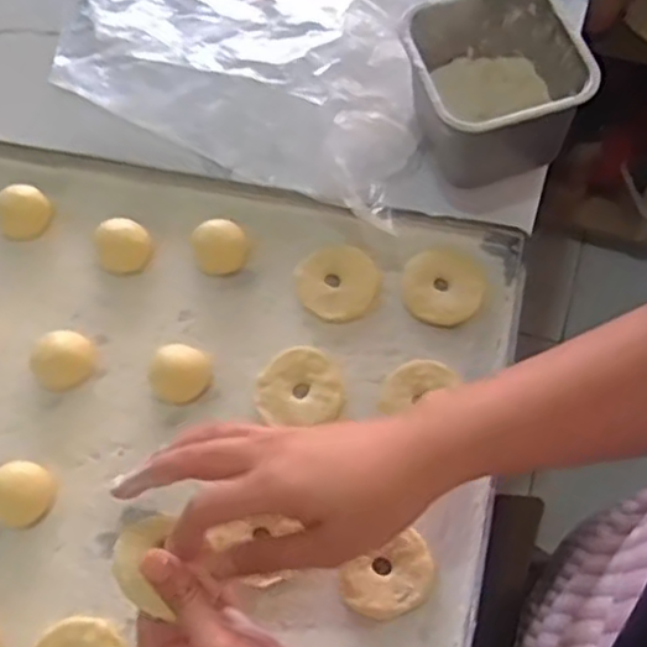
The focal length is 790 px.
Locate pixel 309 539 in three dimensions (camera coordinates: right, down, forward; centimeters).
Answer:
(-0.6, 10.2, 37.2)

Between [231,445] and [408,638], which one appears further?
[408,638]

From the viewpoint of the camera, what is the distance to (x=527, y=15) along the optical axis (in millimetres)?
585

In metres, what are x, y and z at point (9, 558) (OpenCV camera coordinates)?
(-0.194, 0.147, 0.513)

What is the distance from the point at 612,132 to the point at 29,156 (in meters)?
0.93

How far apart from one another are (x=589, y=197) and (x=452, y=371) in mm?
914

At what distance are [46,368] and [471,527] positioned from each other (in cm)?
30.1

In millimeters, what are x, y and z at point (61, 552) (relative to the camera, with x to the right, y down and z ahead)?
(-162, 143, 510)

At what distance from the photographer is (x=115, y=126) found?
64.7cm

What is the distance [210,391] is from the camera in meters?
0.55

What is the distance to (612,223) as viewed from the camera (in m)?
1.34

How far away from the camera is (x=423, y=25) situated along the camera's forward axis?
567 millimetres

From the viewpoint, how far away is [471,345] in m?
0.55

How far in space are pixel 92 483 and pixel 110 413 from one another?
4.9 cm

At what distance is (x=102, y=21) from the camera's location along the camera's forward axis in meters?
0.67

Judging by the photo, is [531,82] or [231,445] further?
[531,82]

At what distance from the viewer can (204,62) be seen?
62.1cm

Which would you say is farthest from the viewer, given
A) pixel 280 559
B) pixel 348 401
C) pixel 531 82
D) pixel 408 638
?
pixel 531 82

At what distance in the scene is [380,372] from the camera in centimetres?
54.8

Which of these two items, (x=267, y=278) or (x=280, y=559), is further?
(x=267, y=278)

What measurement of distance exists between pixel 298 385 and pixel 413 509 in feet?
0.59

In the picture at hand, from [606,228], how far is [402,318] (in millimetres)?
926

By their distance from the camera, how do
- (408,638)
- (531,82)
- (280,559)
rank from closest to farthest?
(280,559), (408,638), (531,82)
